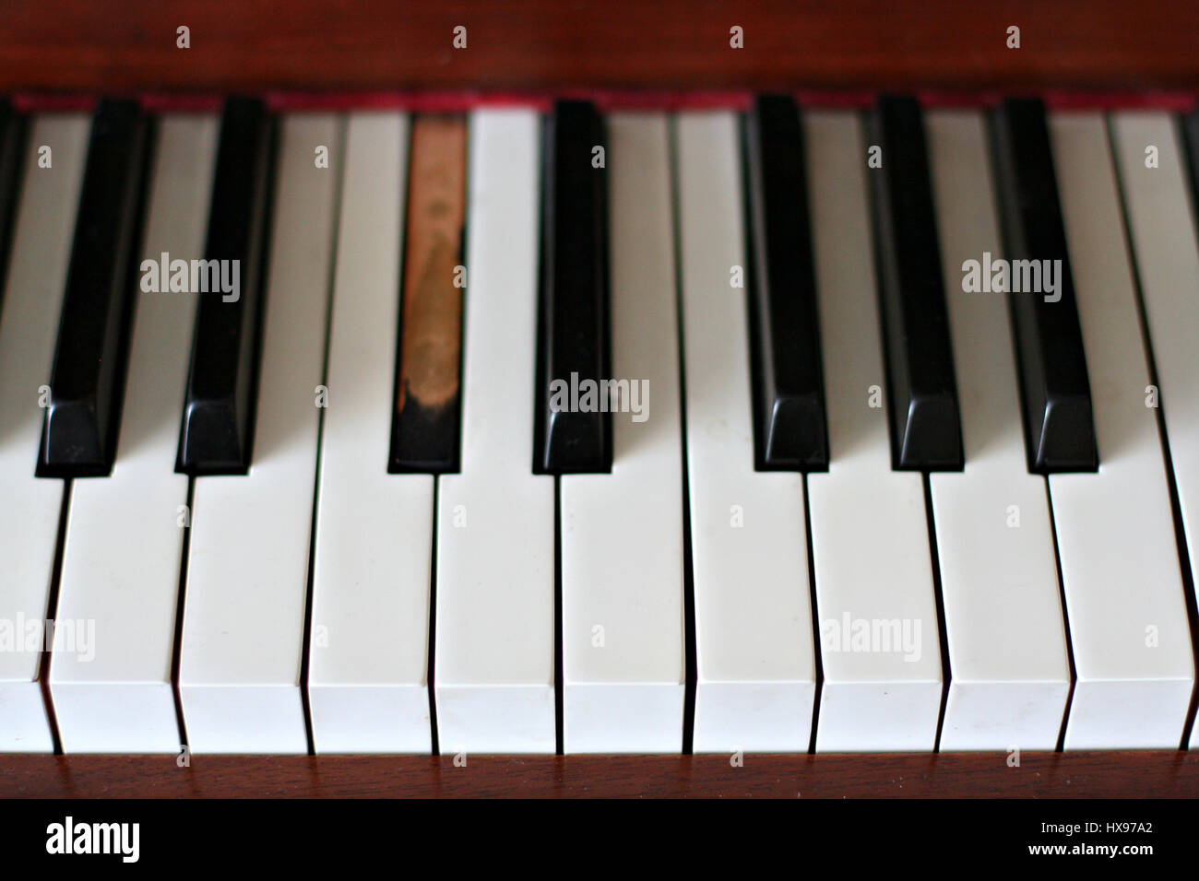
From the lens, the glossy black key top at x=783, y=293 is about 34.5 centimeters away.
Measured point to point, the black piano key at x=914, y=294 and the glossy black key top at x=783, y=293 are 2.5 centimeters apart.
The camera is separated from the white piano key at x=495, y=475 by 33.6 centimeters.
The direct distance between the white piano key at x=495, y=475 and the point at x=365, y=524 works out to 2.6 centimeters.
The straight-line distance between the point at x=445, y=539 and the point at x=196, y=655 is 4.9 centimeters.
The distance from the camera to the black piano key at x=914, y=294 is 34.5 centimeters.
